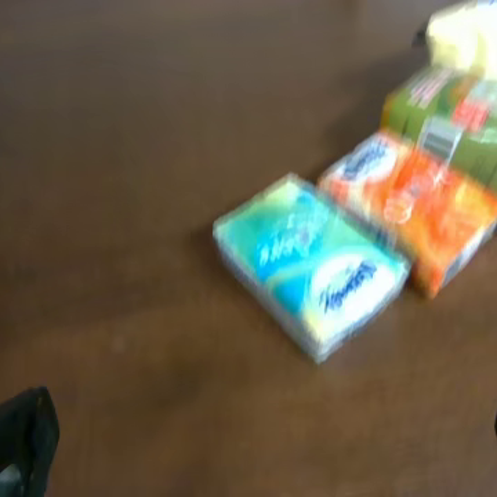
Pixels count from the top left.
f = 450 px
The depth of the teal box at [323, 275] is 18.9 centimetres.
Relative to the jaws, the side-to-side position of the teal box is 1.9 centimetres right.
